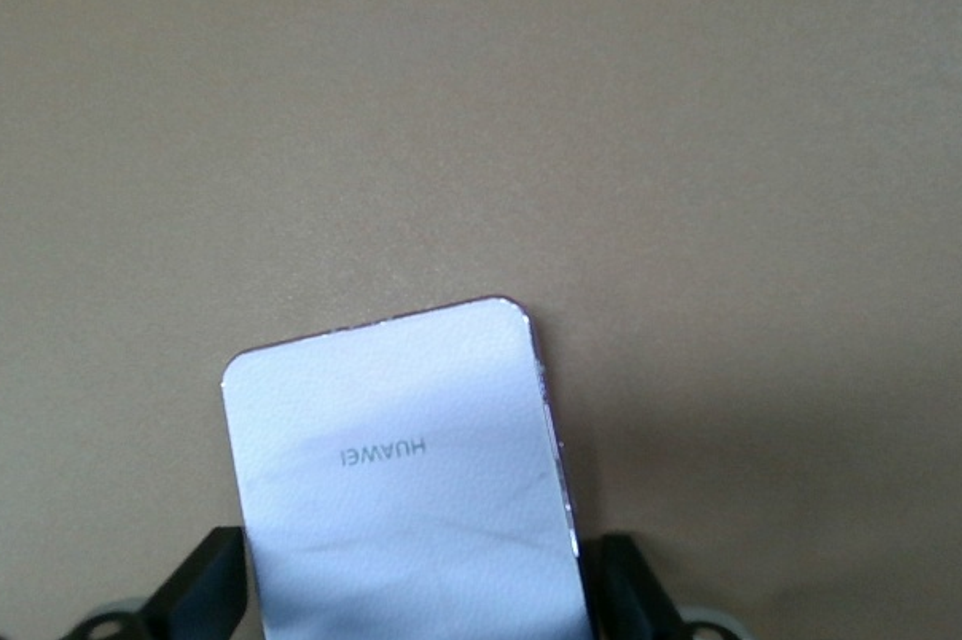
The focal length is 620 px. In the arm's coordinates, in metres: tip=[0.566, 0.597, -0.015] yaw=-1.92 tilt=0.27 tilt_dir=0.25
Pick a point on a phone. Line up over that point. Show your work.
Phone: at (410, 521)
Where the gripper would land: (427, 548)
Error right in the picture ≈ 0.003 m
Error up in the picture ≈ 0.013 m
Picture right, in the arm's axes = (cos(yaw), sin(yaw)) = (cos(-1.92), sin(-1.92)) = (-0.342, -0.940)
Picture up, in the arm's axes = (-sin(yaw), cos(yaw)) = (0.940, -0.342)
Move = error right × picture right + error up × picture up = 0.003 × (-0.342, -0.940) + 0.013 × (0.940, -0.342) = (0.011, -0.007) m
Goal = tip + move = (0.566, 0.597) + (0.011, -0.007) = (0.577, 0.590) m
Distance to move = √(0.011² + (-0.007)²) = 0.013 m
Already lined up (within 0.02 m)? 0.013 < 0.02, so yes
